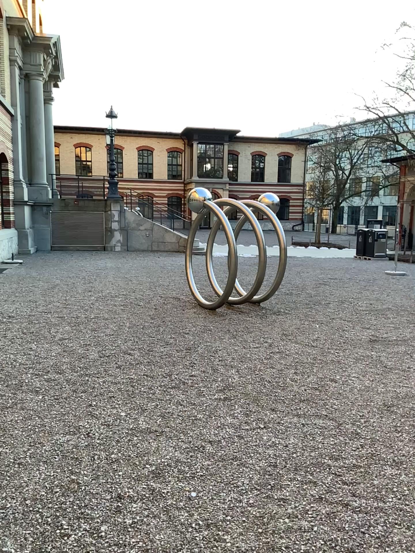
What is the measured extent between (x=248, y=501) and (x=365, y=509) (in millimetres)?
658

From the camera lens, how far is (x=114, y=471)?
2914mm

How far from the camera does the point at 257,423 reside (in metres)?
3.66

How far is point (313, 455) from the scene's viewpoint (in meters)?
3.18

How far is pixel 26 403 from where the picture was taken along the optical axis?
12.7ft

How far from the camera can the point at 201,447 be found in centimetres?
325

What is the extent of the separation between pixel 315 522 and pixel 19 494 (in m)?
1.69

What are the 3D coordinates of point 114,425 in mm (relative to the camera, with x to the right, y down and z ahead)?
(-709, 1196, 3527)

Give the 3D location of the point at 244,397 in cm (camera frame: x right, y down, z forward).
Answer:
(34, 116, 417)

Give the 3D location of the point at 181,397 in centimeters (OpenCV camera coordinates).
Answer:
(-23, 114, 412)

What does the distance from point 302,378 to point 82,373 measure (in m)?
2.22

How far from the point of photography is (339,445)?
3340 millimetres

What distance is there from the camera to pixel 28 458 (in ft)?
10.0

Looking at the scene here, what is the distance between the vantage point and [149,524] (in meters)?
2.43

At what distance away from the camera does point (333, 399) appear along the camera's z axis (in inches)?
164
